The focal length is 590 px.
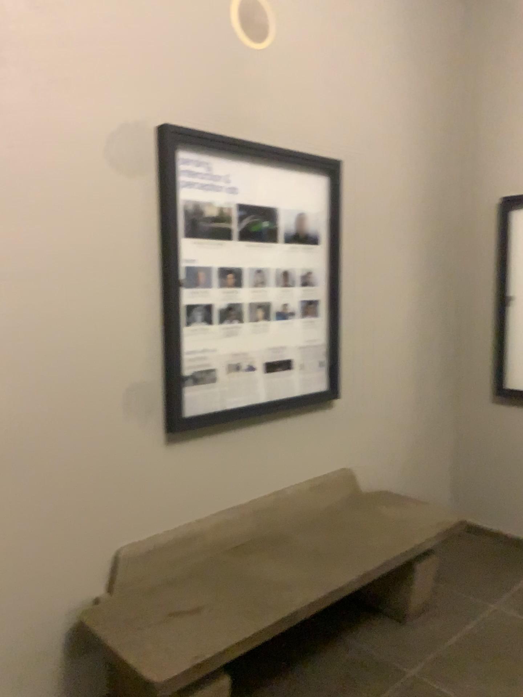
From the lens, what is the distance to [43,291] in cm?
187

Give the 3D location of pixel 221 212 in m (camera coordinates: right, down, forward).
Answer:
(-0.16, -0.51, 2.34)

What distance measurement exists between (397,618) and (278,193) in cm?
197

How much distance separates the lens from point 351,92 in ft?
9.34

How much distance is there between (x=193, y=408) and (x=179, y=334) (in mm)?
300

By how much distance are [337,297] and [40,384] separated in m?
1.50

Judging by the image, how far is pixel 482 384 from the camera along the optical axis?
3.45 meters

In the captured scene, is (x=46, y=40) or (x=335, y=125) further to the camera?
(x=335, y=125)

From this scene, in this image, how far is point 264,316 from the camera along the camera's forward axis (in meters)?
2.53

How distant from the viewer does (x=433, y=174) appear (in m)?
3.39

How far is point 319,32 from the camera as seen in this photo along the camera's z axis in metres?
2.66

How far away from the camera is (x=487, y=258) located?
338 centimetres

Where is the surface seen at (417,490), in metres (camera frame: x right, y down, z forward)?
(0.93, 0.89, 3.48)

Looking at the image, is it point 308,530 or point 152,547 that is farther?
point 308,530

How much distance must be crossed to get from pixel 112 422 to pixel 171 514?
1.57 ft

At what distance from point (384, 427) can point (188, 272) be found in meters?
1.53

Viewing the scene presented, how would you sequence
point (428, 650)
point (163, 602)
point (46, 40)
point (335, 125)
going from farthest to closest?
point (335, 125) > point (428, 650) > point (163, 602) > point (46, 40)

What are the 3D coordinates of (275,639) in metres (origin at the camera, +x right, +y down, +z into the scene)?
(0.06, 1.28, 2.50)

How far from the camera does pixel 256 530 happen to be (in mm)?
2502

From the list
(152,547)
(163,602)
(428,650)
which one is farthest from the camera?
(428,650)

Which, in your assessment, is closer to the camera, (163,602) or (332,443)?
(163,602)

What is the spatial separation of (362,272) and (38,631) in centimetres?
210

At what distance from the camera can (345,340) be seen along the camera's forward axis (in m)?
2.93
